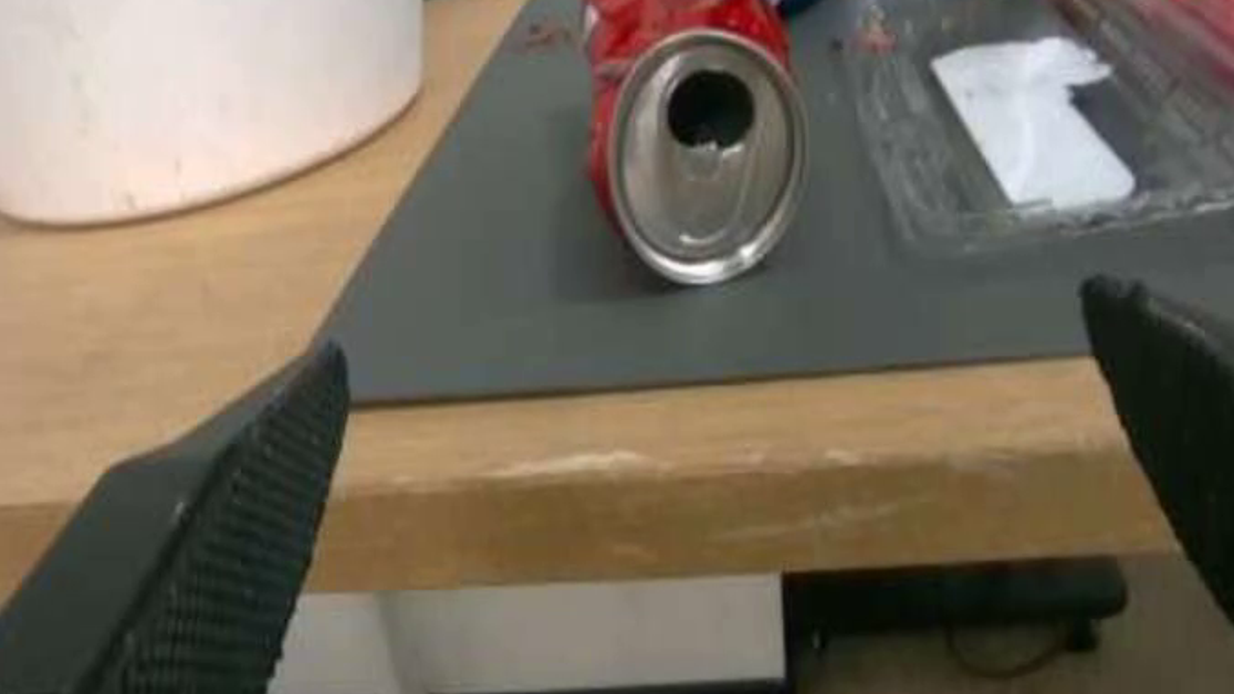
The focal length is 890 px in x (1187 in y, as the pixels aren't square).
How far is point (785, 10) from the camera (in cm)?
45.2
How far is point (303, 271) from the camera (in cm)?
29.9
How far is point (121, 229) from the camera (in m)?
0.349
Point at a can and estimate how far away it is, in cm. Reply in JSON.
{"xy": [700, 114], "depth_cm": 24.2}
